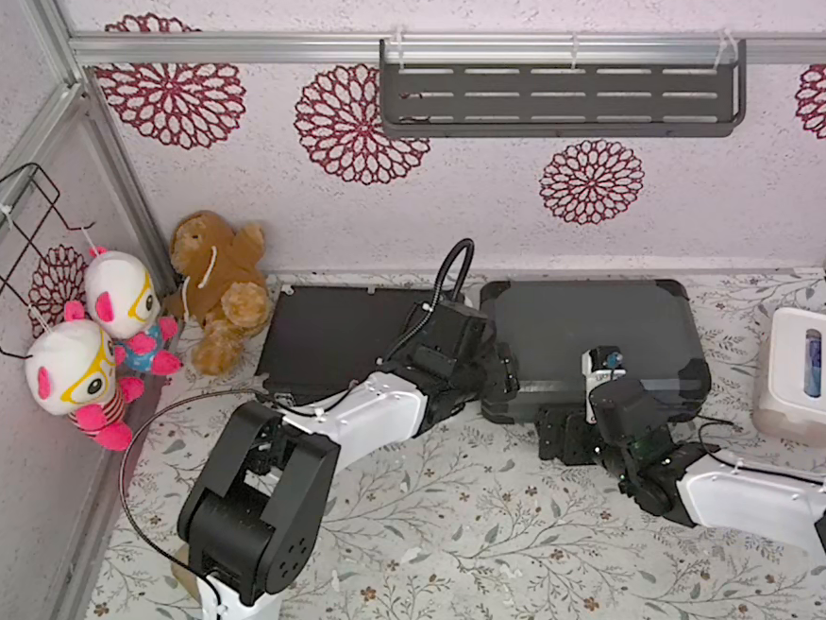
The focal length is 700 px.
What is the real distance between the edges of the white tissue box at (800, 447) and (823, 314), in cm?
20.6
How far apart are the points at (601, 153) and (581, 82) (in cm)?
18.3
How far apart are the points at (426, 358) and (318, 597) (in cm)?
34.6
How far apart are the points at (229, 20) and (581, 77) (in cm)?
47.6
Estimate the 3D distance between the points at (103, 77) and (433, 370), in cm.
65.8
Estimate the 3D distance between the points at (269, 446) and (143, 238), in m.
0.75
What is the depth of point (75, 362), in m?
0.86
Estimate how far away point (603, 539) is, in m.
0.93
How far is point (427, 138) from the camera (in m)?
1.08
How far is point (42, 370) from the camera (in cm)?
84.5
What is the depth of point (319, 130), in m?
1.07
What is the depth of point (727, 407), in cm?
106.4
